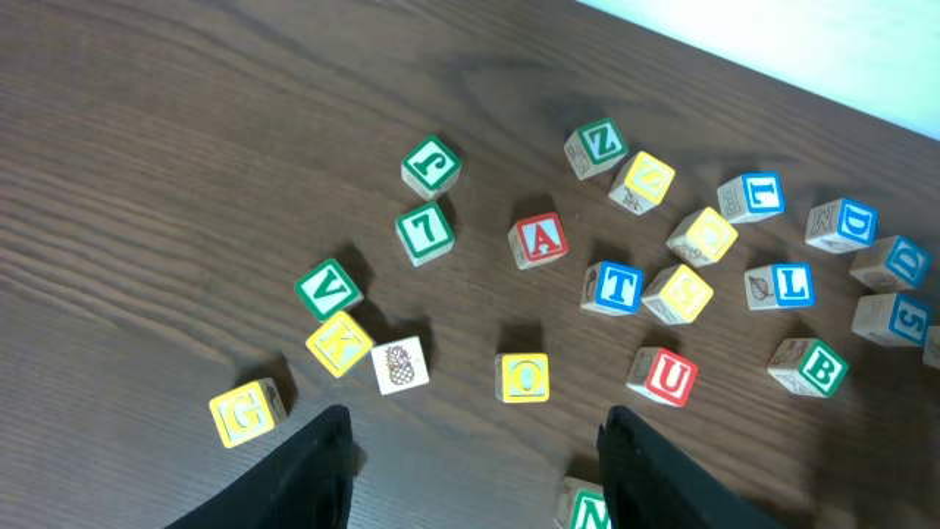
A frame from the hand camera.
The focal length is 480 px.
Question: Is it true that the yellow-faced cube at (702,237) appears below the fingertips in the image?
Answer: No.

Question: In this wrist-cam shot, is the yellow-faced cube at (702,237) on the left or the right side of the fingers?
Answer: Right.

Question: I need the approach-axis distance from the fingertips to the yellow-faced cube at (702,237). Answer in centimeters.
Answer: 24 centimeters.

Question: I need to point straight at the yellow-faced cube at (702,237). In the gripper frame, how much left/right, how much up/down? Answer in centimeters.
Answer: 16 centimeters right / 6 centimeters down.

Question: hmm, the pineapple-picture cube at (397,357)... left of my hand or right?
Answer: Left.

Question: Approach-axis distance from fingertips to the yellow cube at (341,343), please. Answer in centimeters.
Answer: 17 centimeters.

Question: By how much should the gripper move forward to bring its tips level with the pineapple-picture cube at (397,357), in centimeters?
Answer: 17 centimeters.

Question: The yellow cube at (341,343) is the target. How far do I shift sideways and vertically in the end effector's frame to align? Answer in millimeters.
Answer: 80 millimeters left / 99 millimeters down.

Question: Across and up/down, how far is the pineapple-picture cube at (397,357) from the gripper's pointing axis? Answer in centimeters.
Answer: 5 centimeters left / 11 centimeters down.

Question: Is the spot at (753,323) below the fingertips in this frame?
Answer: No.

